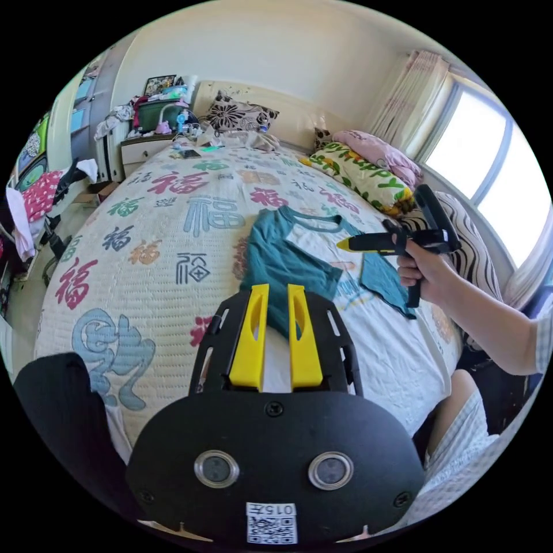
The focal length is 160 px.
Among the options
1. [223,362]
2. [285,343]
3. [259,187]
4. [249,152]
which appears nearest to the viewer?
[223,362]

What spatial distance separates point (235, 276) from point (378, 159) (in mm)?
1328

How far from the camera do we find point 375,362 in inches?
9.89

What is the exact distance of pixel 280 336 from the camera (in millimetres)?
233

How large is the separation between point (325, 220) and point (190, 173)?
530 millimetres

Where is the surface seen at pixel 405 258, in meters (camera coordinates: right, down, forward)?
(0.196, -0.036, 0.204)

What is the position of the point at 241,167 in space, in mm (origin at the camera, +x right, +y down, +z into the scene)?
(-172, -520, 611)

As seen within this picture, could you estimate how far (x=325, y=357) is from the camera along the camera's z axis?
6.9 cm

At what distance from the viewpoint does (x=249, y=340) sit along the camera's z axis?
78 mm

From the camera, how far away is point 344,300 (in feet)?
1.019

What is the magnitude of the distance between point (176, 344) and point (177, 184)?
19.96 inches

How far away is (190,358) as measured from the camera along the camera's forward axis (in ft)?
0.580

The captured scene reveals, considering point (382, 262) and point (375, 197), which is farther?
point (375, 197)

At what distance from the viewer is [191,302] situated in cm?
21.7

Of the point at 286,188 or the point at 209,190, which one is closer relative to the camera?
the point at 209,190

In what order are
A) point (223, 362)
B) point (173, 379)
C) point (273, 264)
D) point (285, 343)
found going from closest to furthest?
1. point (223, 362)
2. point (173, 379)
3. point (285, 343)
4. point (273, 264)

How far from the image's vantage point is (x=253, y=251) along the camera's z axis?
0.988ft

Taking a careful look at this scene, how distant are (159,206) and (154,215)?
44 millimetres

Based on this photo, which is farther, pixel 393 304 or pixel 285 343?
pixel 393 304

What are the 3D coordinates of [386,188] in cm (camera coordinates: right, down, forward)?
(70.9, -62.0, 82.1)

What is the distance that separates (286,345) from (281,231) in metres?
0.255

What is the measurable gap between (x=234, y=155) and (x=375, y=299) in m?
0.989

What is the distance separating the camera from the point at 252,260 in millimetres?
287
